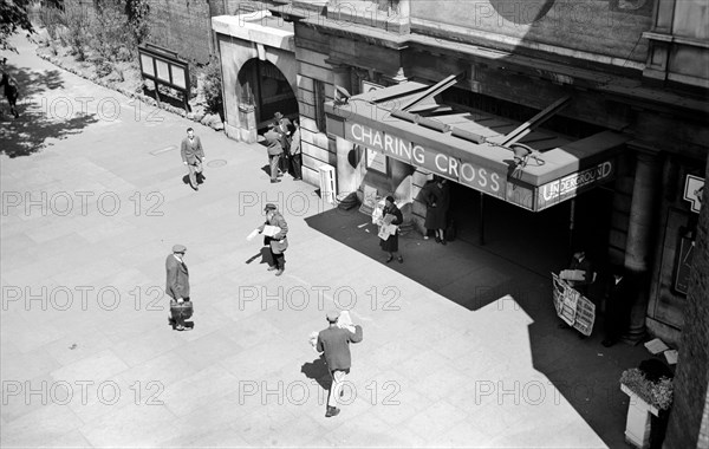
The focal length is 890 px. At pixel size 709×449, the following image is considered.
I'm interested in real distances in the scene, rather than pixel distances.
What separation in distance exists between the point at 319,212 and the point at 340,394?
836 cm

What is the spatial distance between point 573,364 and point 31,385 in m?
9.73

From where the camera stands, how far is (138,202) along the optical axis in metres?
24.0

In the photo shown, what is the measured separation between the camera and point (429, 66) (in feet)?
63.1

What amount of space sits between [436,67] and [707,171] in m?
8.71

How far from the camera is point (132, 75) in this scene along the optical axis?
3572 centimetres

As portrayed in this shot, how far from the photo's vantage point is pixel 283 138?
2481 cm

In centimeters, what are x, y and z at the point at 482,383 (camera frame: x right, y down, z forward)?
(221, 274, 1531)

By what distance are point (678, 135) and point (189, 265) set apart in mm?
10938

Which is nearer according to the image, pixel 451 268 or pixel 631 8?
pixel 631 8

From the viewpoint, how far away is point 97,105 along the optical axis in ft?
109

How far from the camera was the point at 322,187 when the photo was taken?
23.2 m

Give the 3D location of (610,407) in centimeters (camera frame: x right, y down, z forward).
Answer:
(418, 298, 1452)

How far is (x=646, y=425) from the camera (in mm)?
13242

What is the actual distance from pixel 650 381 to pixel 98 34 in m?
30.9

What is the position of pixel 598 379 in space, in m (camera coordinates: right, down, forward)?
(4.19, 2.67, 15.26)

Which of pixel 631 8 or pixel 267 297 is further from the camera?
pixel 267 297

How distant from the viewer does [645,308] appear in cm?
1616

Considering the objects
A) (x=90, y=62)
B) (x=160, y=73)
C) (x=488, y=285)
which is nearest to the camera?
(x=488, y=285)

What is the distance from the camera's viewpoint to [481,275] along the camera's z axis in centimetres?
1892

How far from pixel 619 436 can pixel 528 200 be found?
4005 mm

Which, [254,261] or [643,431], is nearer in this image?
[643,431]

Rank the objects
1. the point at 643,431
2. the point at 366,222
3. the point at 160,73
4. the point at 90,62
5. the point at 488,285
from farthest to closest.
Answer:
1. the point at 90,62
2. the point at 160,73
3. the point at 366,222
4. the point at 488,285
5. the point at 643,431
